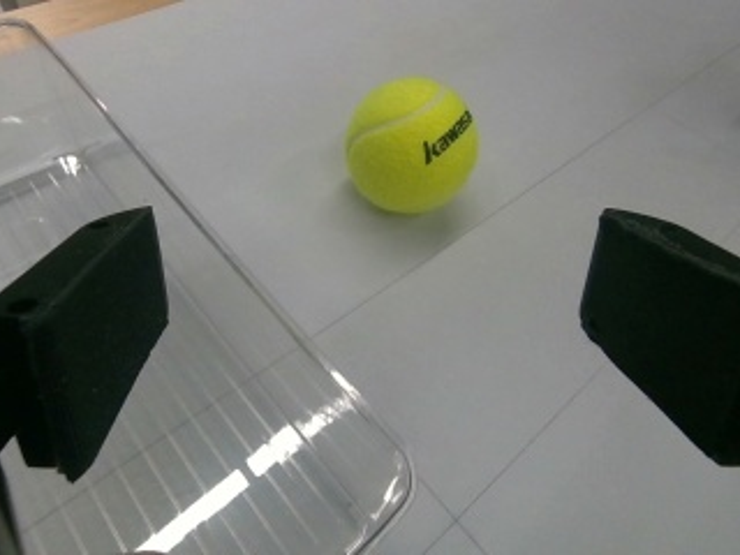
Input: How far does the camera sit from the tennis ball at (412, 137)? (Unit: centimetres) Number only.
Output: 22.5
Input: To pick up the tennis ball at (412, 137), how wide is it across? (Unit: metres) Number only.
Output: 0.061
